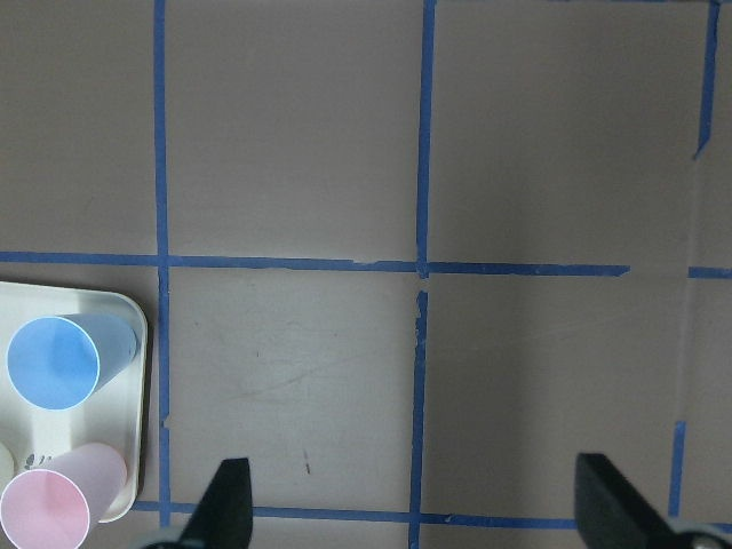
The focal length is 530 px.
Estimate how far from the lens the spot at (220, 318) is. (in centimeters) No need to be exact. 49
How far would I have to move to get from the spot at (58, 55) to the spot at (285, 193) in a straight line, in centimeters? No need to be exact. 24
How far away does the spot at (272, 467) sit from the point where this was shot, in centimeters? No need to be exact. 51
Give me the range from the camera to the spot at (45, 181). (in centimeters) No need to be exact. 49
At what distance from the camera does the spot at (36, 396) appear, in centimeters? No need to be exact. 42
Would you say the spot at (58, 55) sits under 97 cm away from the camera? Yes.
